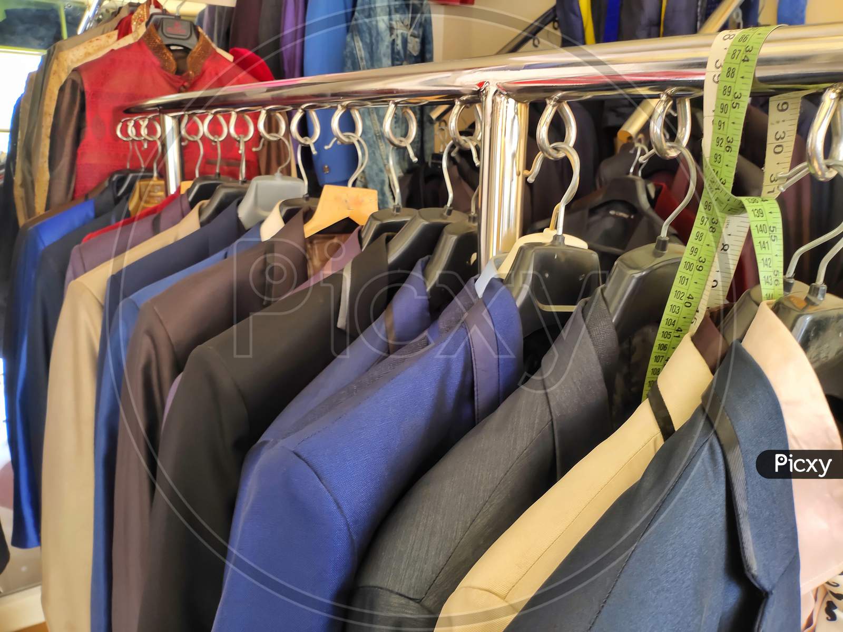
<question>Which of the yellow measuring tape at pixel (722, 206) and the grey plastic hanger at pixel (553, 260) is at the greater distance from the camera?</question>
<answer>The grey plastic hanger.</answer>
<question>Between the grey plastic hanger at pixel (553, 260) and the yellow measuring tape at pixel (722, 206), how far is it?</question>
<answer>Approx. 135 mm.</answer>
